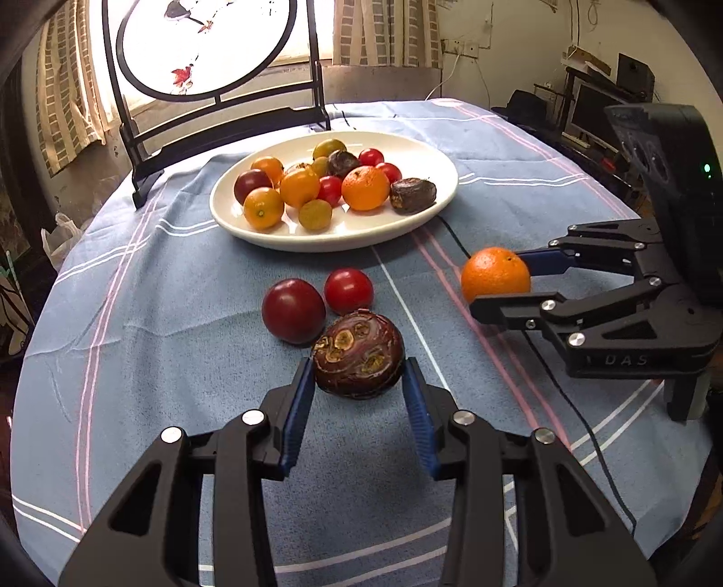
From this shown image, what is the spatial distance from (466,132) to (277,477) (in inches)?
22.57

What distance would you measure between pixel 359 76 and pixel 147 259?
3.662 ft

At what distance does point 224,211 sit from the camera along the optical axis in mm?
237

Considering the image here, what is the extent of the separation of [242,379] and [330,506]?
0.295 ft

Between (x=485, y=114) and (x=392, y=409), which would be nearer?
(x=392, y=409)

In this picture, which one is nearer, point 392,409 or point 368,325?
point 368,325

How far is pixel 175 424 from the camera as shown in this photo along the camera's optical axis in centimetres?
12.8

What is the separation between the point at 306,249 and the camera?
0.637ft

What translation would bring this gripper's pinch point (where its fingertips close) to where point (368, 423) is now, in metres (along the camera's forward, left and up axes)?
(0.004, -0.006, -0.031)

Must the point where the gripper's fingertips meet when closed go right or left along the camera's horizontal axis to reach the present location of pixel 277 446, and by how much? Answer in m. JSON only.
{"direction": "left", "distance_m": 0.023}

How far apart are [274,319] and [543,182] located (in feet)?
1.319

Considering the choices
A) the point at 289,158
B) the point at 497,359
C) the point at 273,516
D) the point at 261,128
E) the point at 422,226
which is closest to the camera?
the point at 273,516

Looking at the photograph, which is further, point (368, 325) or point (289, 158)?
point (289, 158)

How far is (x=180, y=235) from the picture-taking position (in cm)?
25.4

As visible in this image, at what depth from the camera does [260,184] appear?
24.0 cm

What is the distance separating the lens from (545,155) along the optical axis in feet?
1.218

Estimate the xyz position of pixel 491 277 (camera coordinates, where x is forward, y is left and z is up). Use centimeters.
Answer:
(14.2, -7.5, 1.1)

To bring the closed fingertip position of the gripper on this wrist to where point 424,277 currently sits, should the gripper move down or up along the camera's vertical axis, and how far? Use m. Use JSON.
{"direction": "up", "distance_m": 0.049}

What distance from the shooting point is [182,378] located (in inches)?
5.90

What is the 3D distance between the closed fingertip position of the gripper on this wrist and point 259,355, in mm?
70

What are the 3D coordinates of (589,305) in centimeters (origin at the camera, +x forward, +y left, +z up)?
(9.0, -10.2, -0.4)

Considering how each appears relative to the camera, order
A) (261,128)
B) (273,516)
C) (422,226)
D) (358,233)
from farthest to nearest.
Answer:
(261,128)
(422,226)
(358,233)
(273,516)

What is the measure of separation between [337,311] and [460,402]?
0.091 m

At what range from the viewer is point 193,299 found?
0.636 feet

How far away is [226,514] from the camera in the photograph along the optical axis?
4.1 cm

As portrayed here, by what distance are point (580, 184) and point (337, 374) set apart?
0.463 m

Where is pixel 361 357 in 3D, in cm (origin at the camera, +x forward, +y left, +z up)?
(10.8, -0.2, -2.4)
